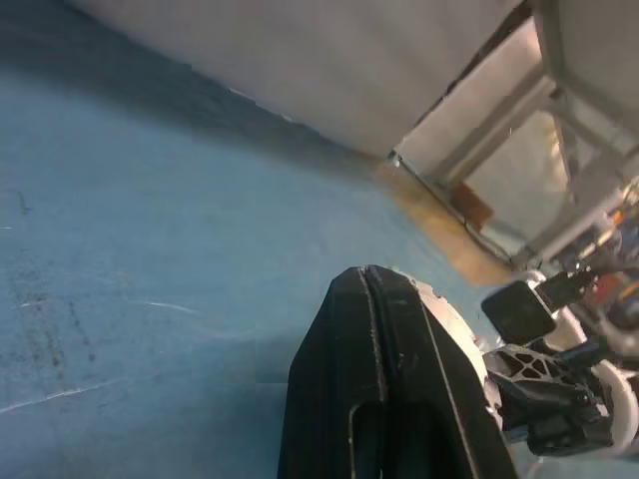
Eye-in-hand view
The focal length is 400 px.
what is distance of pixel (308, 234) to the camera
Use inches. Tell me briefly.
Depth: 15.0 in.

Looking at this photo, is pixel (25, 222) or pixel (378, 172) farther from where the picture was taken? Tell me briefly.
I'd go with pixel (378, 172).

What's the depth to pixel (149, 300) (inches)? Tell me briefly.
Maybe 7.6 in.

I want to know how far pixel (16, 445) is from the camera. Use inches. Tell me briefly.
Estimated at 4.7 in.

